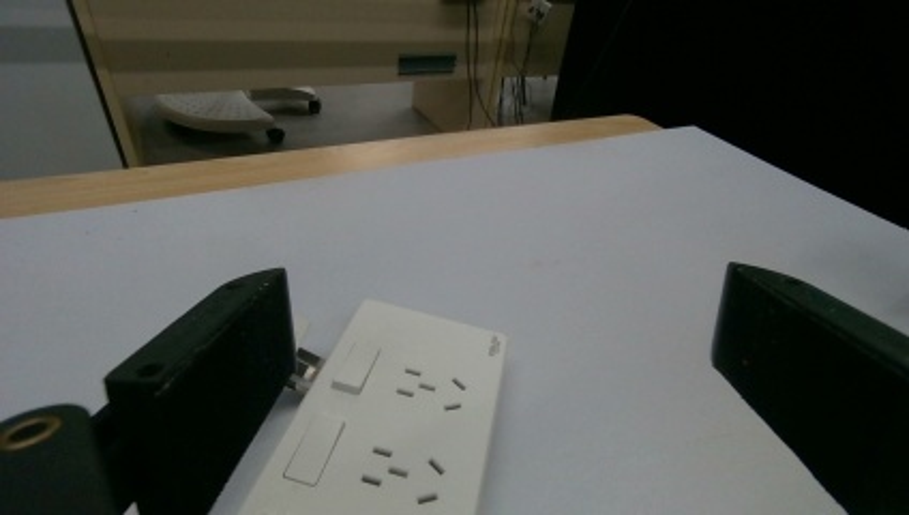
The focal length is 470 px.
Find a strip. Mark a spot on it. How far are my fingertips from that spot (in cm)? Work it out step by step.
Where the fingertips would meet: at (497, 284), depth ≈ 11.2 cm
Strip: at (391, 423), depth ≈ 20.4 cm
Forward = object depth − fingertip depth = 20.4 − 11.2 = 9.2 cm
Right of the fingertips ≈ -3.8 cm
Down from the fingertips ≈ 6.7 cm
Distance = √(forward² + right² + down²) = √(9.2² + (-3.8)² + 6.7²) = 12.0 cm
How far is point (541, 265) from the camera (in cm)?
35.2
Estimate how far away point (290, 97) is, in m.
2.010
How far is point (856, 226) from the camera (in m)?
0.484
